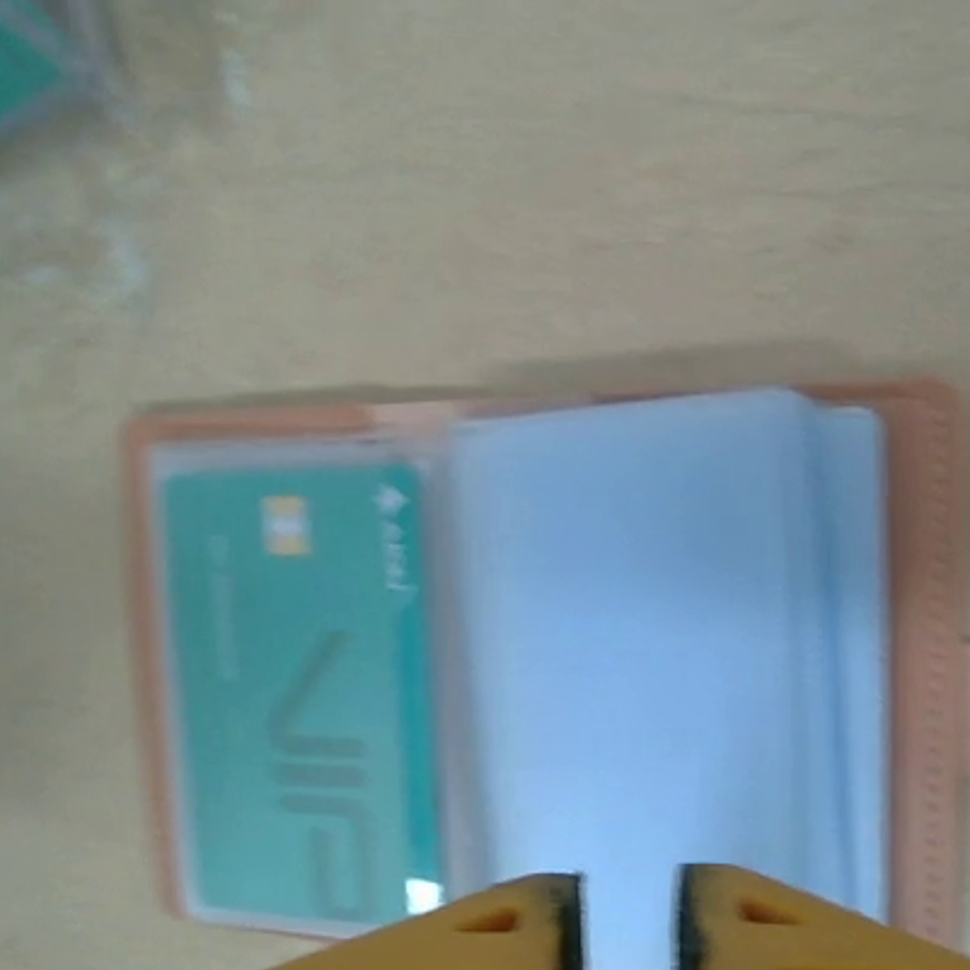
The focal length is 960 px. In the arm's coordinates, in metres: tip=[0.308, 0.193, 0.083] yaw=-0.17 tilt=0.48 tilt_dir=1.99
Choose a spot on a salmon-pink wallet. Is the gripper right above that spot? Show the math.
Salmon-pink wallet: pixel (925, 622)
Spot straight below the gripper: (743, 752)
Offset right in the picture ≈ 0.027 m
Offset up in the picture ≈ 0.021 m
Picture right, in the arm's axes = (cos(yaw), sin(yaw)) = (cos(-0.17), sin(-0.17)) = (0.986, -0.169)
Picture up, in the arm's axes = (-sin(yaw), cos(yaw)) = (0.169, 0.986)
Move = offset right × picture right + offset up × picture up = 0.027 × (0.986, -0.169) + 0.021 × (0.169, 0.986) = (0.030, 0.016) m
New position = tip + move = (0.308, 0.193) + (0.030, 0.016) = (0.338, 0.209) m
Length of the move = √(0.030² + 0.016²) = 0.034 m
Lined up (within 0.02 m)? 0.034 ≥ 0.02, so no
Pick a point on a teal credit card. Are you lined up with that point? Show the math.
Teal credit card: pixel (303, 695)
Spot straight below the gripper: (743, 752)
Offset right in the picture ≈ -0.083 m
Offset up in the picture ≈ 0.004 m
Picture right, in the arm's axes = (cos(yaw), sin(yaw)) = (cos(-0.17), sin(-0.17)) = (0.986, -0.169)
Picture up, in the arm's axes = (-sin(yaw), cos(yaw)) = (0.169, 0.986)
Move = offset right × picture right + offset up × picture up = -0.083 × (0.986, -0.169) + 0.004 × (0.169, 0.986) = (-0.081, 0.018) m
New position = tip + move = (0.308, 0.193) + (-0.081, 0.018) = (0.227, 0.211) m
Length of the move = √((-0.081)² + 0.018²) = 0.083 m
Lined up (within 0.02 m)? 0.083 ≥ 0.02, so no
